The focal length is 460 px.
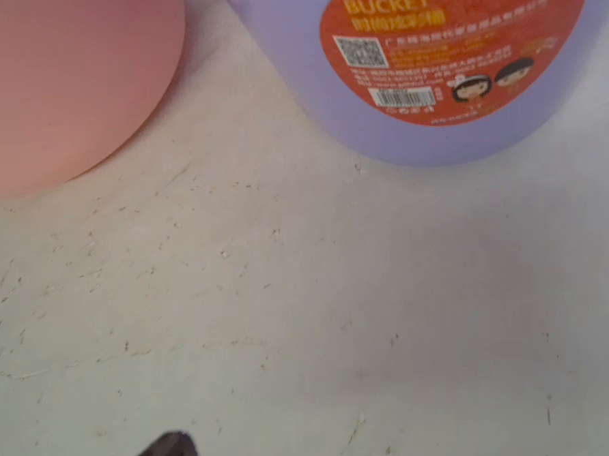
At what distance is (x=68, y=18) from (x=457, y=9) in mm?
159

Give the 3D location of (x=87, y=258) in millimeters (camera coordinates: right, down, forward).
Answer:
(-99, 12, 250)

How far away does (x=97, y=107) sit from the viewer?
232 mm

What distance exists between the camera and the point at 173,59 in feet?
0.844

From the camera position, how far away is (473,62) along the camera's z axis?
0.127 metres

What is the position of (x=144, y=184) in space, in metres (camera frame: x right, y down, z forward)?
(-0.077, -0.022, 0.255)

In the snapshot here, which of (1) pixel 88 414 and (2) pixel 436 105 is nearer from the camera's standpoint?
(2) pixel 436 105

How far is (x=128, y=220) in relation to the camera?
0.822 ft

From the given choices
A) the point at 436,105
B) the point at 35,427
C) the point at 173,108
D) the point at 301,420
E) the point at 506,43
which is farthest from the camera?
the point at 173,108

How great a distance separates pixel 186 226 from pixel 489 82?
0.158m

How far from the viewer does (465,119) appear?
0.160 m

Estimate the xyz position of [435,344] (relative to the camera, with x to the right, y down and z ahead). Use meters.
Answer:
(0.055, 0.045, 0.186)

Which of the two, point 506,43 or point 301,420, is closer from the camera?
point 506,43

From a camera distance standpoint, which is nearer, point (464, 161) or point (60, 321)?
point (464, 161)

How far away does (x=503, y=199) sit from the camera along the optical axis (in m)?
0.195

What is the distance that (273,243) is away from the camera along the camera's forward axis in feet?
0.730

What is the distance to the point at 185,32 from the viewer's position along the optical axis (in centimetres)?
28.5

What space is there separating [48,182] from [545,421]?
0.822 feet

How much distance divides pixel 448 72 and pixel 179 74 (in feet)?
0.609

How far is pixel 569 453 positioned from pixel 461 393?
1.71 inches

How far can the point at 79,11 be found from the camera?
0.662 ft

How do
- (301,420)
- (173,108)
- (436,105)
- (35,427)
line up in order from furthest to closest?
1. (173,108)
2. (35,427)
3. (301,420)
4. (436,105)

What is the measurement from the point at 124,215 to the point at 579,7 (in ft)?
0.721
